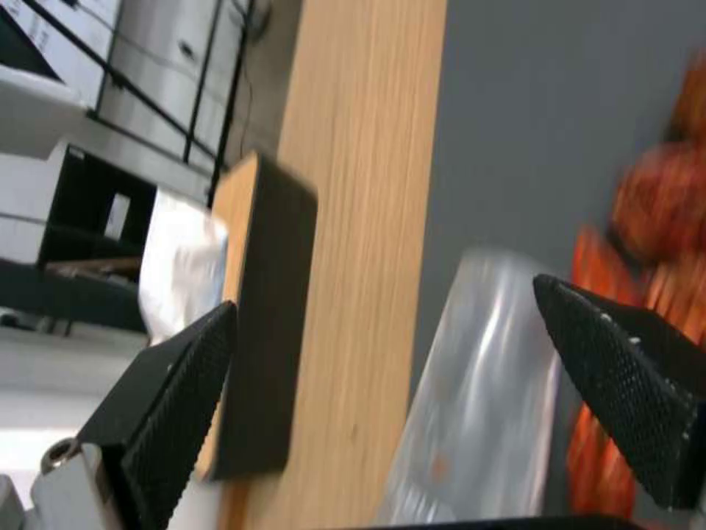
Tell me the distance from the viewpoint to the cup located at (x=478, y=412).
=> roughly 17.3cm
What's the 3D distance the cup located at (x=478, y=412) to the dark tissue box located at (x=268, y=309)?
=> roughly 23.3cm
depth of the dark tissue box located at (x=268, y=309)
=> roughly 35.5cm
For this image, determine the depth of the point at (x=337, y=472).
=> roughly 31.9cm
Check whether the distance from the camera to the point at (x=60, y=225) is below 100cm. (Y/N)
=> N
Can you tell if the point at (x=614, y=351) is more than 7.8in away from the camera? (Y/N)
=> N
